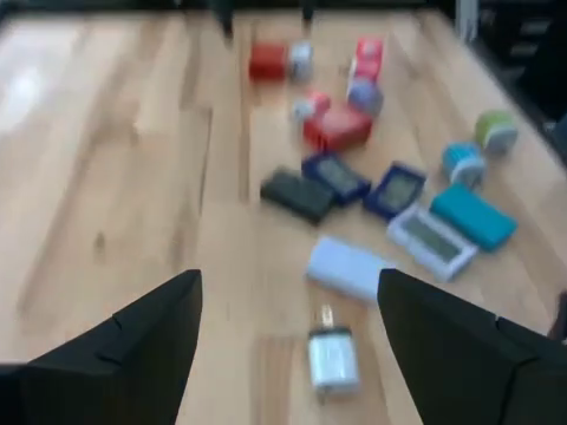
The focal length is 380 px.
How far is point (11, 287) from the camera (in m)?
0.30
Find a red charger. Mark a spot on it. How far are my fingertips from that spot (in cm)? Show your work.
Where the fingertips would meet: pixel (292, 283), depth ≈ 11.0 cm
Red charger: pixel (339, 129), depth ≈ 38.4 cm
Ahead = object depth − fingertip depth = 38.4 − 11.0 = 27.4 cm
Right of the fingertips ≈ 7.2 cm
Down from the fingertips ≈ -10.6 cm
Straight-line distance = √(ahead² + right² + down²) = √(27.4² + 7.2² + (-10.6)²) = 30.2 cm
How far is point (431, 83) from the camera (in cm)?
49.1
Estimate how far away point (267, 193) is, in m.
0.35
